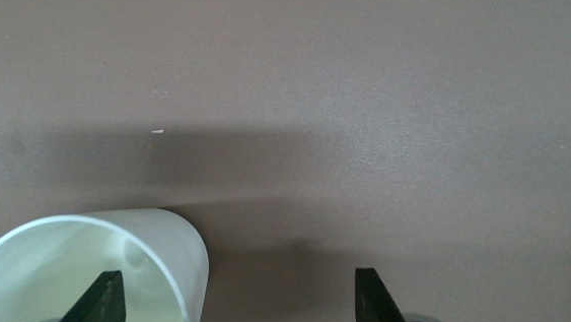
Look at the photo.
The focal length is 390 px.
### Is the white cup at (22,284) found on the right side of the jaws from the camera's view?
No

